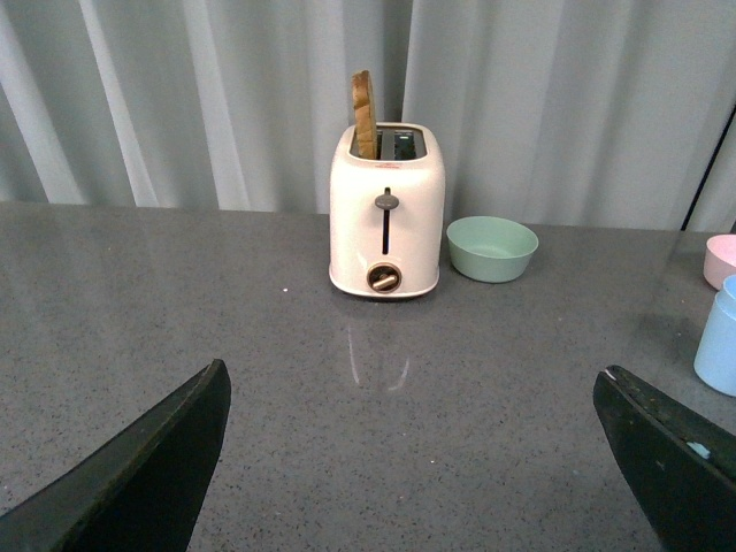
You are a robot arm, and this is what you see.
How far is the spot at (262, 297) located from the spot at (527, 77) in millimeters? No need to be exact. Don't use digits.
four hundred sixty-five millimetres
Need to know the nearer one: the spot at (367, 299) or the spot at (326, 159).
the spot at (367, 299)
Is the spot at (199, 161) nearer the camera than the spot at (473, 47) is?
no
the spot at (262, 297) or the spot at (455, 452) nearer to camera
the spot at (455, 452)
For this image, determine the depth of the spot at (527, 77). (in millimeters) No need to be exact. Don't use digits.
six hundred thirty millimetres
